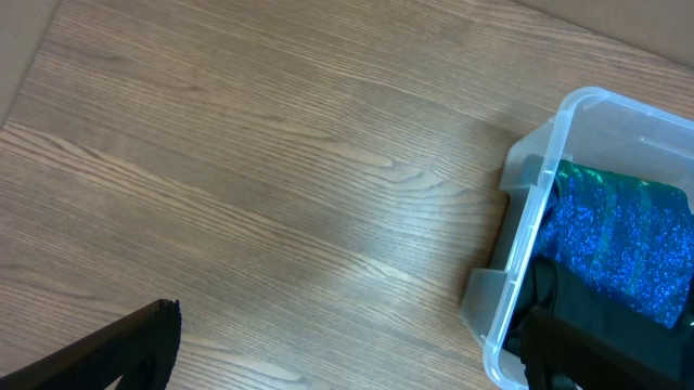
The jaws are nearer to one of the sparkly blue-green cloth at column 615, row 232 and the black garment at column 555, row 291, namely the black garment.
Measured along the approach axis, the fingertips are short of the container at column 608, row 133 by 278mm.
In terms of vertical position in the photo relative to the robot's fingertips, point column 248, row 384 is further down.
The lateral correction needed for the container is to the right.
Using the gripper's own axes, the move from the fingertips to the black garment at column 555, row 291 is 199mm right, 158mm down and 191mm forward.
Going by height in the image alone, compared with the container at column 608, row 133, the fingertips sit lower.
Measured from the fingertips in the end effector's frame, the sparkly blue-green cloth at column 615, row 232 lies 287mm right, 128mm down and 252mm forward.
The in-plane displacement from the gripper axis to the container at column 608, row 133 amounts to 265mm right and 27mm down.
